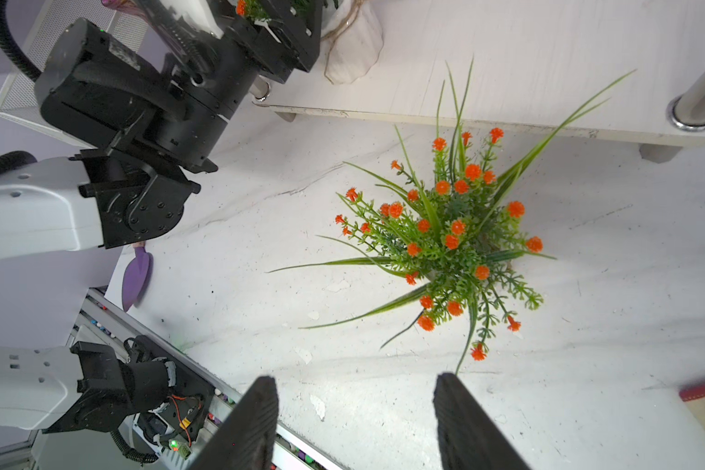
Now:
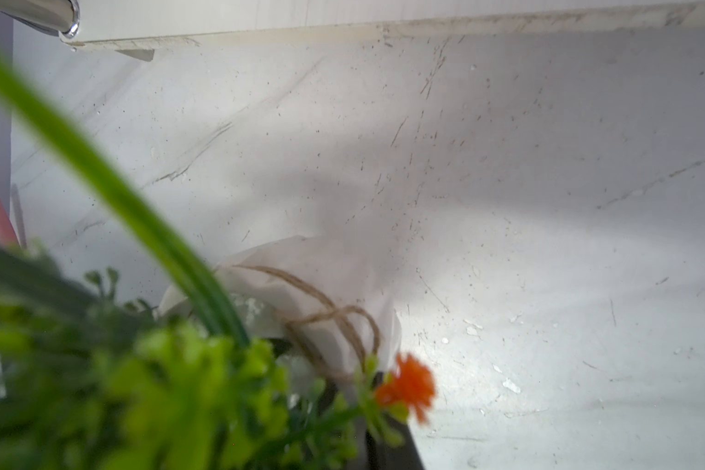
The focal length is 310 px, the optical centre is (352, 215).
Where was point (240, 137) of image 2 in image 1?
[348, 173]
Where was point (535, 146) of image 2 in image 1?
[536, 194]
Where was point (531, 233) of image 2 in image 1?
hidden
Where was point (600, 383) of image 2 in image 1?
[572, 331]
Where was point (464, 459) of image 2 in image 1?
[484, 387]
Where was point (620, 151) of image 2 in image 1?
[581, 200]
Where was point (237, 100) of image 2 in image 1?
[350, 151]
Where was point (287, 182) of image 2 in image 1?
[378, 202]
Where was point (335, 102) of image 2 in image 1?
[417, 159]
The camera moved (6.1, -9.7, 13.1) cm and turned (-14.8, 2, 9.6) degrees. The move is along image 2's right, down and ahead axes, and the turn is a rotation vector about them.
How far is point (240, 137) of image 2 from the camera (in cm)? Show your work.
Match in image 1: (348, 173)
Lens distortion: small
Without the rotation = (348, 173) rotated by (14.8, -2, -9.6) degrees = (322, 89)
Parallax in x = 322 − 240 = 82 px
Pixels from centre = 322 − 352 = -30 px
Depth = (focal length × move right − pixels from centre × move ahead) ÷ parallax = (310 × 6.1 − (-30) × 13.1) ÷ 82 = (1891 − (-393)) ÷ 82 = 2284 ÷ 82 = 27.9 cm
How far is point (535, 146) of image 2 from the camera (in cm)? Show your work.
Match in image 1: (536, 194)
Lens distortion: small
Without the rotation = (536, 194) rotated by (14.8, -2, -9.6) degrees = (520, 80)
Parallax in y = 80 − 146 = -66 px
Pixels from centre = 80 − 215 = -135 px
Depth = (focal length × move down − pixels from centre × move ahead) ÷ parallax = (310 × (-9.7) − (-135) × 13.1) ÷ (-66) = (-3007 − (-1768.5)) ÷ (-66) = -1238.5 ÷ (-66) = 18.8 cm
